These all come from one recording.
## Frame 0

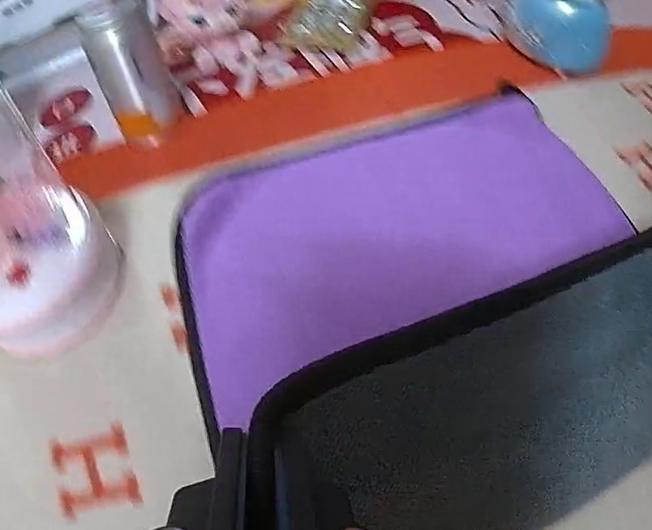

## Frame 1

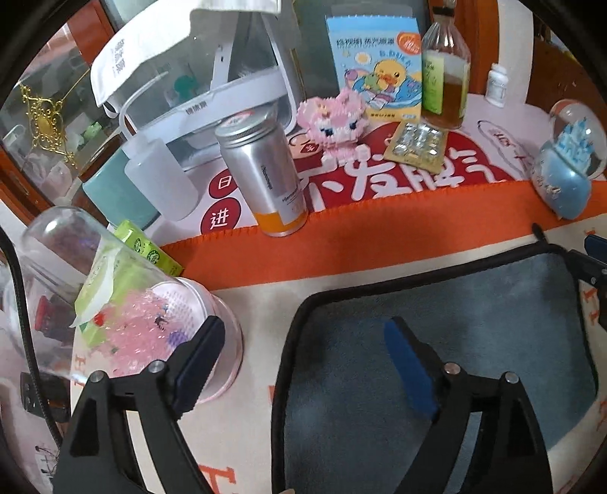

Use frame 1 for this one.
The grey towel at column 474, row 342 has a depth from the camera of 128 millimeters.
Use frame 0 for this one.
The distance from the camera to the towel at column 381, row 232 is 294 millimeters.
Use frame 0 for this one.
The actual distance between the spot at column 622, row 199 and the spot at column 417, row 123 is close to 158 millimeters.
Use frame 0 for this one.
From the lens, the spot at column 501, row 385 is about 143 millimeters away.
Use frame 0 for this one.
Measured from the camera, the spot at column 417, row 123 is 347 millimeters away.
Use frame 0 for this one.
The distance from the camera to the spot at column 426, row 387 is 137 millimeters.
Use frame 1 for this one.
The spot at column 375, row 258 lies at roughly 192 millimeters from the camera.
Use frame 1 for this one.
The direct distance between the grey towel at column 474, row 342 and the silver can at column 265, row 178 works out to 201 millimeters.
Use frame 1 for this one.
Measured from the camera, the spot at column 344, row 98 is 204 millimeters away.
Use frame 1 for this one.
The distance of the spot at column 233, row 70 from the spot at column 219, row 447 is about 405 millimeters.
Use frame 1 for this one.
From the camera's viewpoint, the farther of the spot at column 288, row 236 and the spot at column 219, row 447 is the spot at column 288, row 236.
